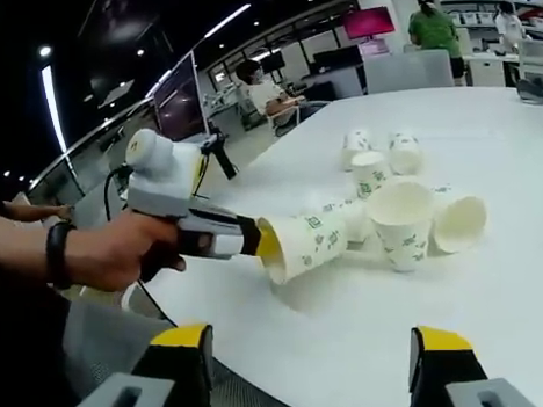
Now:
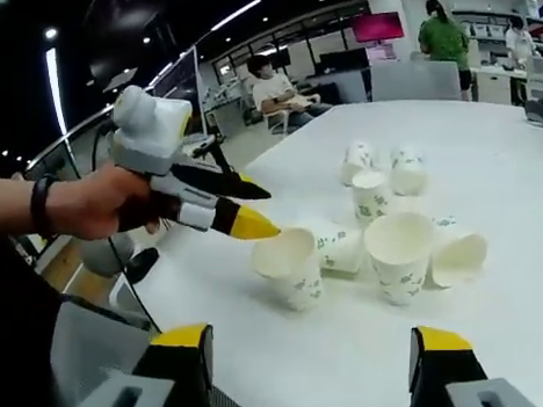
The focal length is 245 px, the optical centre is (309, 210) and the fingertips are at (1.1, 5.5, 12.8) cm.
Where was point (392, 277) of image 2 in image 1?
[396, 240]
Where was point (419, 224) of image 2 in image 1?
[418, 191]
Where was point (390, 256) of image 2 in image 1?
[392, 219]
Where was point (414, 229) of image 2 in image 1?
[414, 195]
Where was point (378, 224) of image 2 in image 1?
[378, 193]
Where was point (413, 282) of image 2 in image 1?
[417, 245]
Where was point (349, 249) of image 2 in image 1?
[353, 222]
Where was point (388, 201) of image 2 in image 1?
[386, 177]
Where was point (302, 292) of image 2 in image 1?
[309, 267]
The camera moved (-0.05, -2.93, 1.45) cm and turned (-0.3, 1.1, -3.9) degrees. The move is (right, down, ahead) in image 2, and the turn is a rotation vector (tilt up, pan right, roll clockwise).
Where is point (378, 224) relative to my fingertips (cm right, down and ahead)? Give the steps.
In image 1: (378, 193)
Lens distortion: small
Without the rotation = (378, 193) rotated by (0.3, -1.1, 3.9) degrees = (374, 196)
Parallax in y = 196 - 224 = -28 px
Pixels from centre = 196 - 210 = -14 px
Depth = (focal length · move down - pixels from centre · move ahead) / parallax = (245 · (-2.93) - (-14) · 1.45) / (-28) = (-717.85 - (-20.3)) / (-28) = -697.55 / (-28) = 24.9 cm
Right of the camera ≈ 7.3 cm
Down from the camera ≈ 1.4 cm
Offset = (right, down, depth) - fingertips = (7.3, 1.4, 24.9) - (1.1, 5.5, 12.8) = (6.2, -4.1, 12.1) cm
Would the fingertips close on that exact spot? no
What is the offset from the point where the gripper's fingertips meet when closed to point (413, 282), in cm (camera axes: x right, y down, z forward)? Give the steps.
In image 1: (417, 245)
Lens distortion: too large to triangulate
Depth ≈ 22.3 cm
Right of the camera ≈ 10.5 cm
Down from the camera ≈ 7.2 cm
Offset = (right, down, depth) - fingertips = (10.5, 7.2, 22.3) - (1.1, 5.5, 12.8) = (9.4, 1.7, 9.5) cm
Would the fingertips close on that exact spot? no
